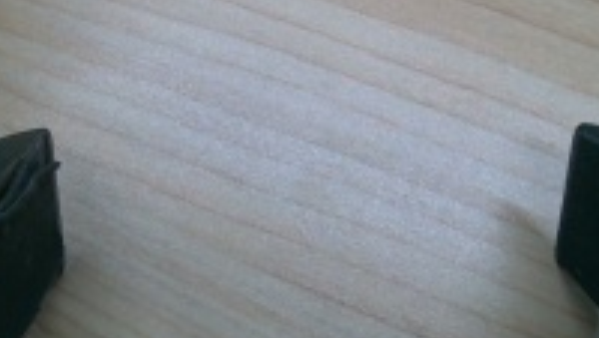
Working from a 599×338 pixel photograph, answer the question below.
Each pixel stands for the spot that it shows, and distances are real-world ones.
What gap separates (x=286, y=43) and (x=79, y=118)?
1.62 inches

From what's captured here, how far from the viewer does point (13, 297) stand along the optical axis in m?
0.074

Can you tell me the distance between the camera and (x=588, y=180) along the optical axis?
0.293 ft

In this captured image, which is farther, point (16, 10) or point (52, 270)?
point (16, 10)

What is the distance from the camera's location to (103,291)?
0.342 ft

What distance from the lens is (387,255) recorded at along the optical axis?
0.362ft

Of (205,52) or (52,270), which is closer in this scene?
(52,270)

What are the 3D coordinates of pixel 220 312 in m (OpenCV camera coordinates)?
(-0.013, 0.023, 0.105)

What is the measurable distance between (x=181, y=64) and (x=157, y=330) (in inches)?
1.91

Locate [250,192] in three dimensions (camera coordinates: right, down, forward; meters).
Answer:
(-0.009, 0.004, 0.113)

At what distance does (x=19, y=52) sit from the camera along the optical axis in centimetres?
11.9

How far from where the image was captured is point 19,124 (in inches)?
4.47

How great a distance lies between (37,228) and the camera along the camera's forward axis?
0.263 feet

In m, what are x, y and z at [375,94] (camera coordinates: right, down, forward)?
(0.014, -0.014, 0.122)

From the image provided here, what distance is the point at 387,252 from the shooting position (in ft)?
0.363

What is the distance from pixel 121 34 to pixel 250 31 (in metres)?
0.025

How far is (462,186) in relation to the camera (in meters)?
0.116

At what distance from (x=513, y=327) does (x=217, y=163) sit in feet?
0.181

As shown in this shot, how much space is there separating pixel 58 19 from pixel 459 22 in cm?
7.9
